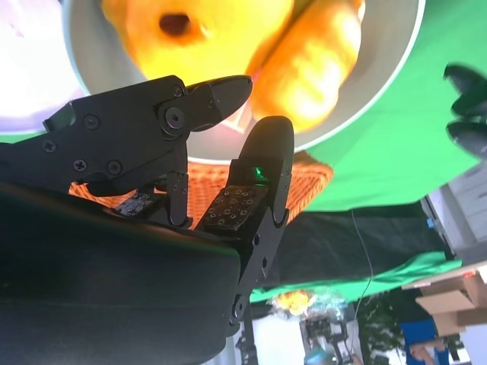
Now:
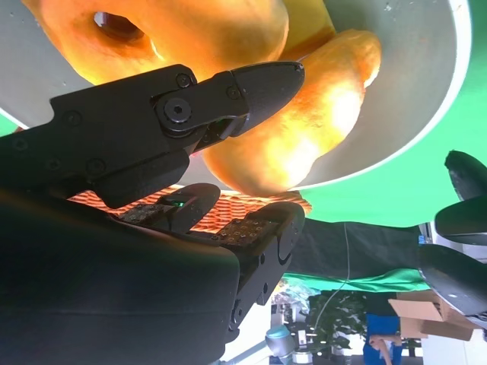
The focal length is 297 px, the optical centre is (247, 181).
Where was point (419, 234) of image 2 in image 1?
[426, 218]
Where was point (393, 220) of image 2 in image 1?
[400, 195]
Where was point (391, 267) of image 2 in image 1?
[409, 254]
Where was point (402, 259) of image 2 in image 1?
[417, 245]
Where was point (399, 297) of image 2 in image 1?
[426, 294]
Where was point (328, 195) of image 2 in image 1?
[337, 180]
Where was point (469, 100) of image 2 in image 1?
[436, 54]
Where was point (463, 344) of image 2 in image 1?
out of view
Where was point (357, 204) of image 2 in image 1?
[365, 185]
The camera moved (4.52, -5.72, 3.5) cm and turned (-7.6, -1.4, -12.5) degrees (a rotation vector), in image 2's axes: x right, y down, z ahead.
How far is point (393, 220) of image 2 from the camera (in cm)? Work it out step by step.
In image 1: (400, 195)
Lens distortion: small
Corrected for the turn = (400, 195) rotated by (7.6, 1.4, 12.5) degrees = (406, 190)
Parallax in y = 190 - 220 = -30 px
Pixels from centre = 190 - 181 = 9 px
Depth = (focal length * move down - pixels from centre * move ahead) / parallax = (297 * (-5.72) - 9 * 3.5) / (-30) = (-1698.84 - 31.5) / (-30) = -1730.34 / (-30) = 57.7 cm
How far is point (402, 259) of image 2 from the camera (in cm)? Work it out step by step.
In image 1: (417, 245)
Lens distortion: small
Corrected for the turn = (417, 245) rotated by (7.6, 1.4, 12.5) degrees = (408, 241)
Parallax in y = 241 - 259 = -18 px
Pixels from centre = 241 - 181 = 60 px
Depth = (focal length * move down - pixels from centre * move ahead) / parallax = (297 * (-5.72) - 60 * 3.5) / (-18) = (-1698.84 - 210) / (-18) = -1908.84 / (-18) = 106.0 cm
